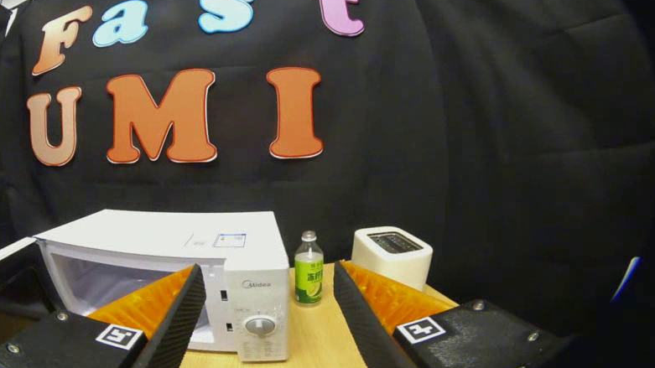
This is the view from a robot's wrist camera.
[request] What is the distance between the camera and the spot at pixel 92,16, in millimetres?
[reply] 464 millimetres
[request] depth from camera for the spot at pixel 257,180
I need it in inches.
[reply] 29.3 inches
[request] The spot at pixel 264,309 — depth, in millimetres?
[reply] 306 millimetres
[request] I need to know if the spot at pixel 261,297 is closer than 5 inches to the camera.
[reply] no
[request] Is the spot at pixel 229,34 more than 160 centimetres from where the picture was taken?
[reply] no
